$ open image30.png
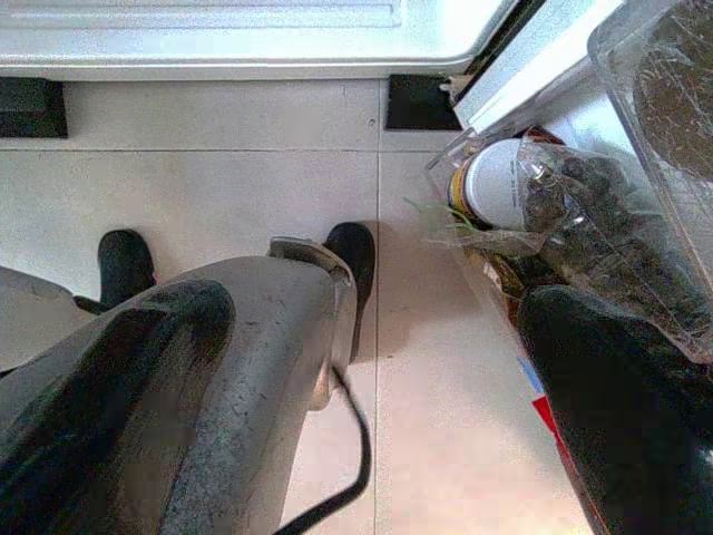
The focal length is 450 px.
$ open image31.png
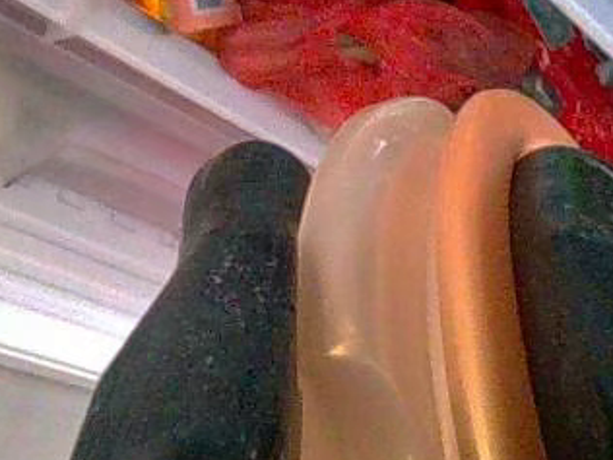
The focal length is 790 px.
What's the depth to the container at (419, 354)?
74mm
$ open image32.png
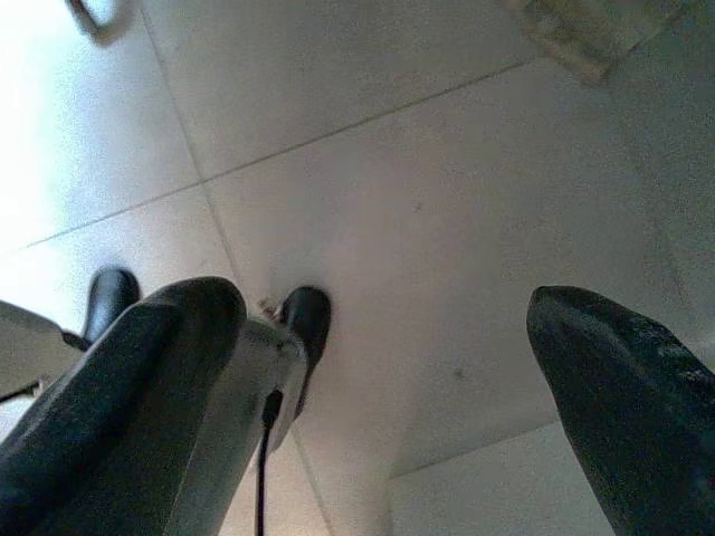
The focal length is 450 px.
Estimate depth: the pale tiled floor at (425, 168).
614mm
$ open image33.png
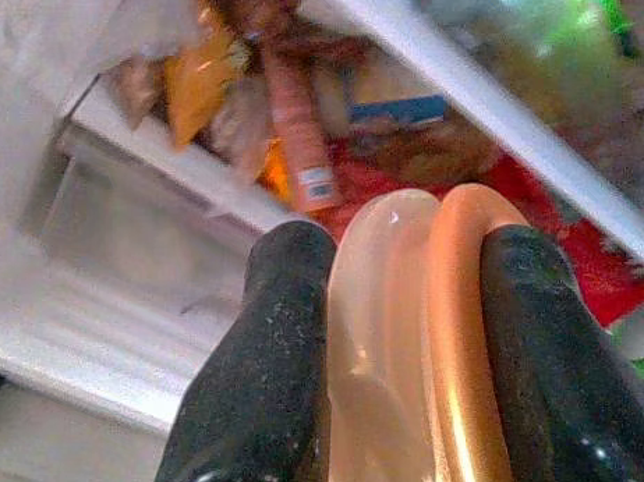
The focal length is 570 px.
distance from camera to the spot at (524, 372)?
63mm
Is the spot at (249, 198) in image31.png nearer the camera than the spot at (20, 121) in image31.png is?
Yes
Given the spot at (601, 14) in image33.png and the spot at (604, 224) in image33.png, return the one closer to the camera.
The spot at (604, 224) in image33.png
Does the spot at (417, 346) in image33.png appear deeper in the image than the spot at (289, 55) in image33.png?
No
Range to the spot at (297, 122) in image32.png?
608mm
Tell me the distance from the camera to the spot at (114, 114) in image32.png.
608mm
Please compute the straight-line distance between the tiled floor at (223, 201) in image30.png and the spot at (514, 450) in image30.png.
541mm
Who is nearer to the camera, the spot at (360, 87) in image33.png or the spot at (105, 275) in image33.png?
The spot at (360, 87) in image33.png
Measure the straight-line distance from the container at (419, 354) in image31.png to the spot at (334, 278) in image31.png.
12mm
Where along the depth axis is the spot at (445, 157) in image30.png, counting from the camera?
589mm
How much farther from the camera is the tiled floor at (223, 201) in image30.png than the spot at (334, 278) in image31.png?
533mm
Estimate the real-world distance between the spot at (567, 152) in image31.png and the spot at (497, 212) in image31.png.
15mm
